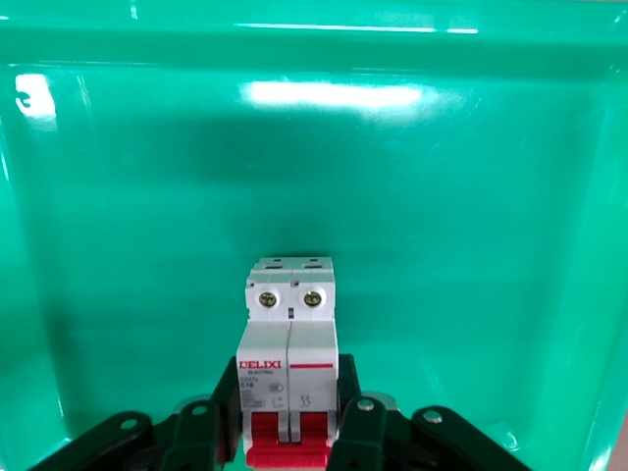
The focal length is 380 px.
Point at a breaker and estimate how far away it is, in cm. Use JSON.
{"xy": [287, 357], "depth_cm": 13.4}
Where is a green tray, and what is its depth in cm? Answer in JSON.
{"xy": [433, 144], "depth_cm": 18.0}
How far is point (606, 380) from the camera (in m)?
0.198
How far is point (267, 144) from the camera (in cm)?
17.9
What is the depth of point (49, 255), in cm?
19.3
